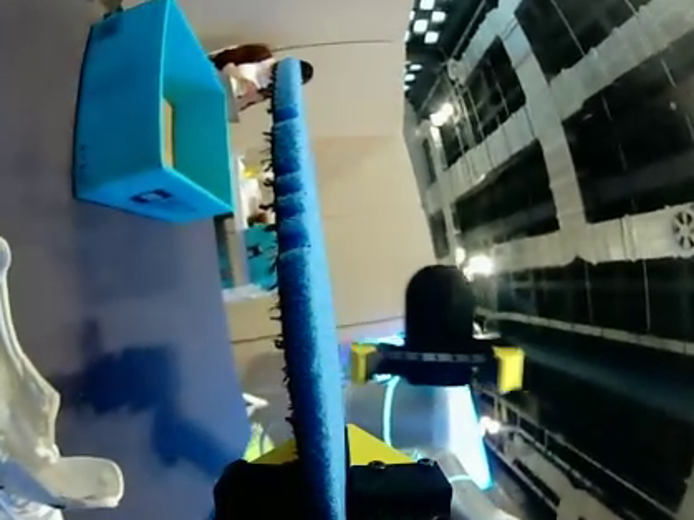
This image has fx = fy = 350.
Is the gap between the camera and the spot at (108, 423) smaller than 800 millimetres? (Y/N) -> Y.
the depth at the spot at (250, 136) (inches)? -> 98.5 inches.
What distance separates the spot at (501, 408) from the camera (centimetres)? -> 558.0 centimetres.
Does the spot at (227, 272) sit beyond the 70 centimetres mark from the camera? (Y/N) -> Y.
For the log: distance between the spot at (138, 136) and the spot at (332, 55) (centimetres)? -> 228.6 centimetres.
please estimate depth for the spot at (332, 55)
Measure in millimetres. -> 2210 millimetres.
